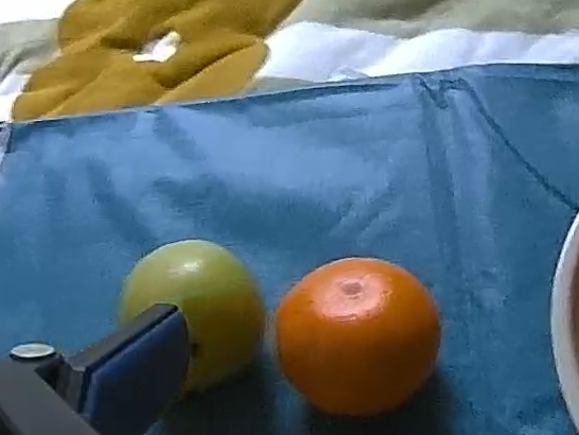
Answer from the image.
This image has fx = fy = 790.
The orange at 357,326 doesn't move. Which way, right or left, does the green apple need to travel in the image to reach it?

right

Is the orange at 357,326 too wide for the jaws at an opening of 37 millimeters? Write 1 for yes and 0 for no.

1

